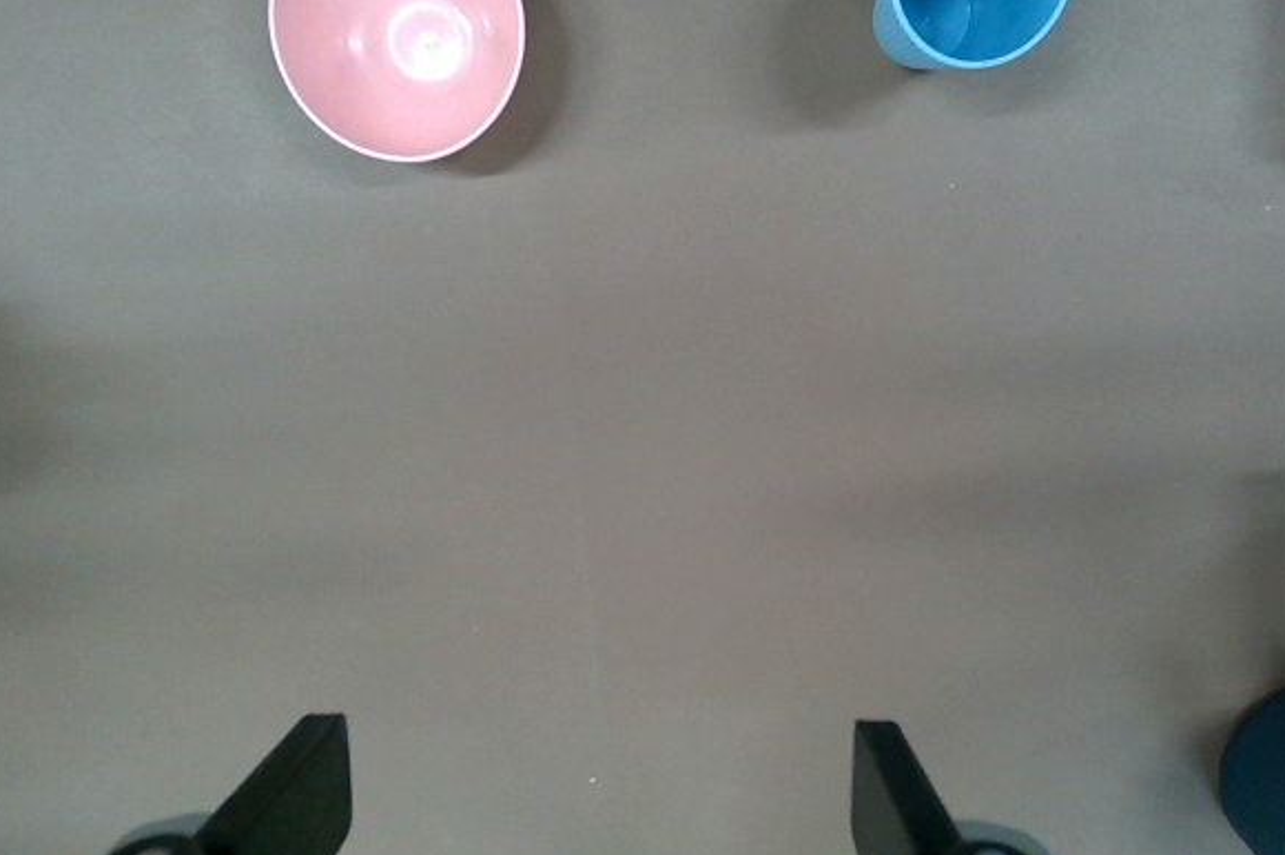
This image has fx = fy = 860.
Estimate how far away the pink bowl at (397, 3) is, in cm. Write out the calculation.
Actual size ≈ 13.3 cm
Edge pixels: (271, 26), (523, 26)
Size in the image = 523 - 271 = 252 px
Distance = focal length · actual size / size in the image = 860 · 13.3 / 252 = 45.4 cm
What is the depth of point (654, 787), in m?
0.627
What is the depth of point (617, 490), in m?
0.566
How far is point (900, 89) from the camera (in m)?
0.495
